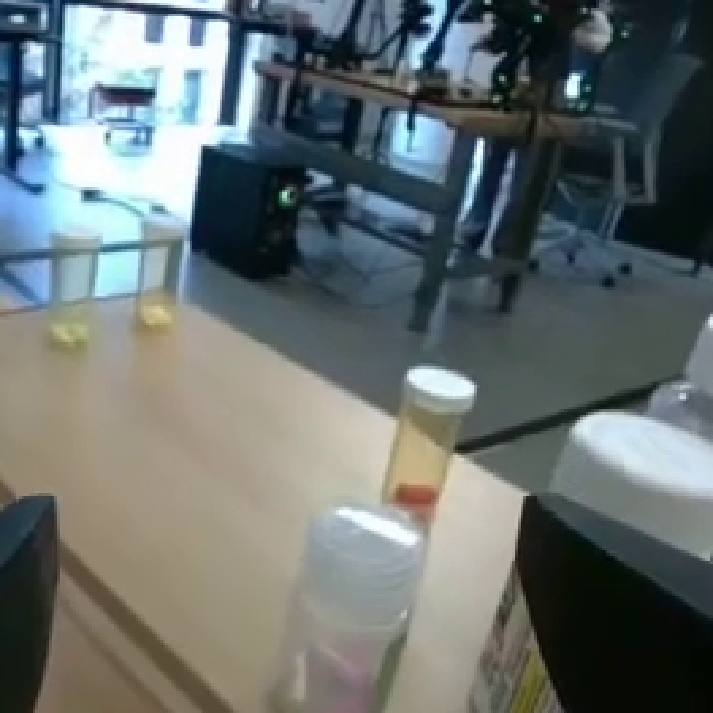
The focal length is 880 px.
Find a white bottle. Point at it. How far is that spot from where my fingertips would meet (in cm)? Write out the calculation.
Where the fingertips would meet: pixel (314, 540), depth ≈ 10.9 cm
White bottle: pixel (356, 586), depth ≈ 23.6 cm
Ahead = object depth - fingertip depth = 23.6 - 10.9 = 12.7 cm
Right of the fingertips ≈ 2.4 cm
Down from the fingertips ≈ 3.4 cm
Straight-line distance = √(ahead² + right² + down²) = √(12.7² + 2.4² + 3.4²) = 13.4 cm
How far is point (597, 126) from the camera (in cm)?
356.1
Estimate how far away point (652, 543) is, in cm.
9.2
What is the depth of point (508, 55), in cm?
342.4
